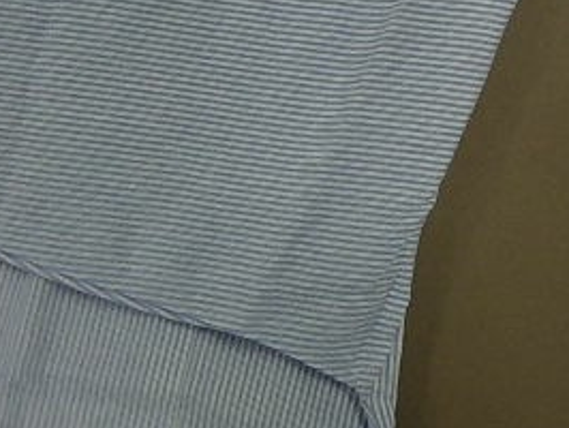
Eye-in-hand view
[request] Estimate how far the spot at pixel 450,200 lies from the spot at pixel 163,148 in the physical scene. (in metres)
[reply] The Euclidean distance from the spot at pixel 163,148 to the spot at pixel 450,200 measures 0.106 metres.
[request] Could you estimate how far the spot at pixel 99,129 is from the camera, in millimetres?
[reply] Along the camera's viewing axis, the spot at pixel 99,129 is 361 millimetres out.
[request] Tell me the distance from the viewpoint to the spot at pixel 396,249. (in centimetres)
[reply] Along the camera's viewing axis, the spot at pixel 396,249 is 35.2 centimetres out.
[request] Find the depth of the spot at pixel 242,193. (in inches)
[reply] The distance between the lens and the spot at pixel 242,193 is 14.1 inches.
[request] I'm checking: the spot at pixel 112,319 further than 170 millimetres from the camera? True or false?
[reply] True.
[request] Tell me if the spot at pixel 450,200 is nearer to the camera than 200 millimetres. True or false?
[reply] False.
